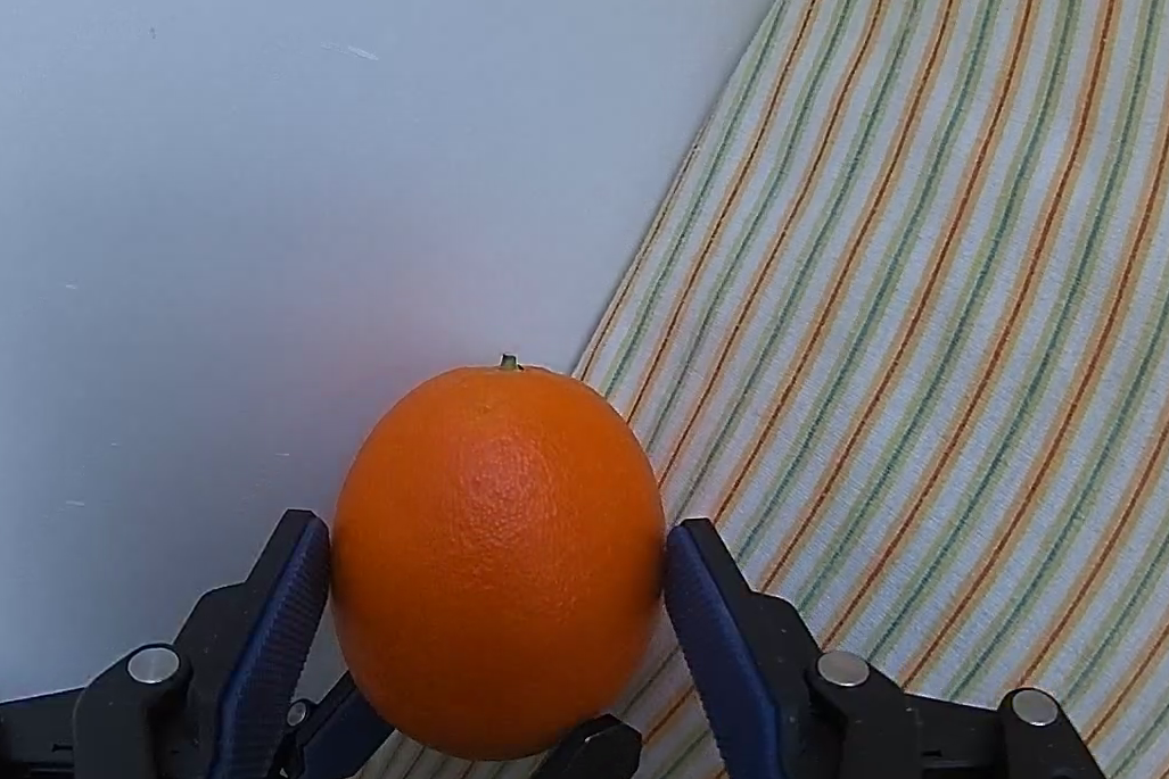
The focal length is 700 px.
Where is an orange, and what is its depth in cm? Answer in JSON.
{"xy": [500, 508], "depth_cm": 10.0}
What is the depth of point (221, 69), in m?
0.09
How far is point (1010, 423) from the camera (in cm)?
9.1
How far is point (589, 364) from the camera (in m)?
0.15
